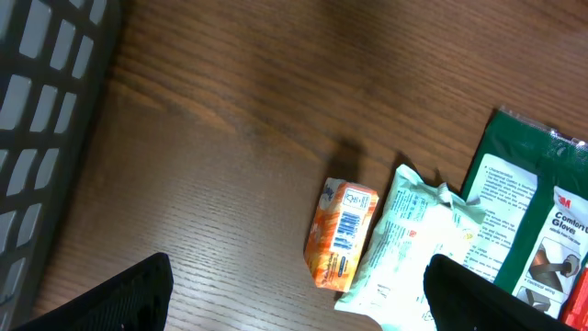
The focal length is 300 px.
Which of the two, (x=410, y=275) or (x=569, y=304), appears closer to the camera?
(x=410, y=275)

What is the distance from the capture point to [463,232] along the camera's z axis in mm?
235

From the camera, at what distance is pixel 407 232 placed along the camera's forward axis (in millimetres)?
234

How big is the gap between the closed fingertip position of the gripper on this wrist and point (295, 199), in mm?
157

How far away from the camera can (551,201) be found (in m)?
0.26

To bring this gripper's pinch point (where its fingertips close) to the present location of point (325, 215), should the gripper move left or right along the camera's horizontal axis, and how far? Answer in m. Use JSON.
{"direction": "right", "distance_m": 0.023}

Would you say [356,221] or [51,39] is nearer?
[51,39]

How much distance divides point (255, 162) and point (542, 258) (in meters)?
0.26

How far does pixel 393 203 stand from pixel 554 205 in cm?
14.7

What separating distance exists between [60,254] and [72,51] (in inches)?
6.39

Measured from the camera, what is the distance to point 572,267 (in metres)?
0.26

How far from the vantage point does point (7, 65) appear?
13.0 centimetres

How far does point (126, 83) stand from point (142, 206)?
0.327 ft

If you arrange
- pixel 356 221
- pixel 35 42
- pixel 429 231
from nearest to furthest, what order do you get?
pixel 35 42 < pixel 356 221 < pixel 429 231

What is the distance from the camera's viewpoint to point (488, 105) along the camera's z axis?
26.8cm

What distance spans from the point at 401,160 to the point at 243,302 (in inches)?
7.16

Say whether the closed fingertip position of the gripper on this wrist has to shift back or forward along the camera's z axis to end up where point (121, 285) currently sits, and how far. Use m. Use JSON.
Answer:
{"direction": "back", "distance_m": 0.024}

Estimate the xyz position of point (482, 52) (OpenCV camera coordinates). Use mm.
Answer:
(168, -102, 267)

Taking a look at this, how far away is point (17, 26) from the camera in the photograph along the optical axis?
129 mm

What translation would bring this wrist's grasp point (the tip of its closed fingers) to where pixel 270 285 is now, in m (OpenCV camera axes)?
(-0.021, 0.068, 0.157)

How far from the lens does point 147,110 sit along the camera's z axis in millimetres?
239

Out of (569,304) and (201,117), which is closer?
(201,117)

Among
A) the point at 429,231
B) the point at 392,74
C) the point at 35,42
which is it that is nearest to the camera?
the point at 35,42

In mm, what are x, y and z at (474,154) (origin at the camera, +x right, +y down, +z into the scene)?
(161, -10, 267)

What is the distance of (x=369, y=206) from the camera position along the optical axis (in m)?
0.20

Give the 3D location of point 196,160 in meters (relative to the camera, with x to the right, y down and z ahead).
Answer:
(-0.082, -0.004, 0.244)

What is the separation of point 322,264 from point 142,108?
184 mm
